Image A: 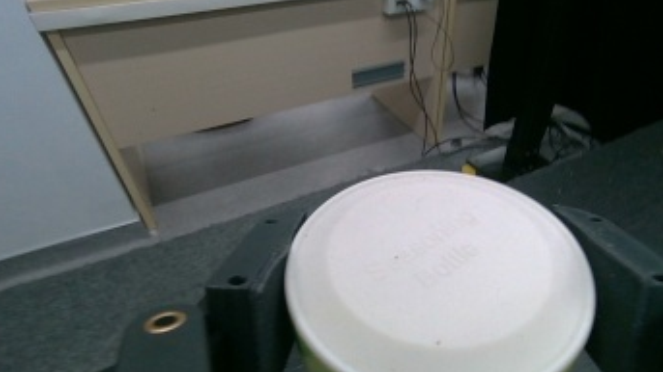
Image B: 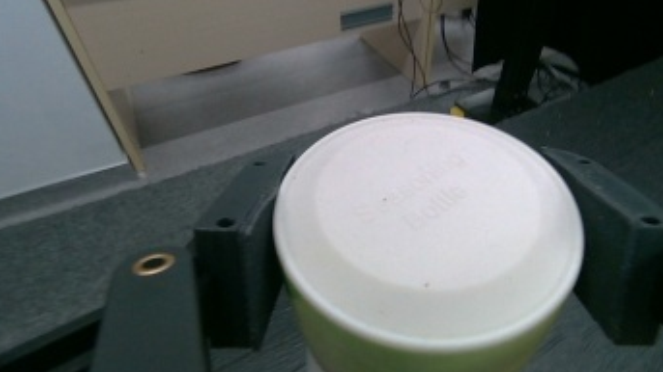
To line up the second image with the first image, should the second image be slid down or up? down
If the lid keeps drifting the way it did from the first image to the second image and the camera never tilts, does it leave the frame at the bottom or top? top
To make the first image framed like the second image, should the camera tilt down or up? down
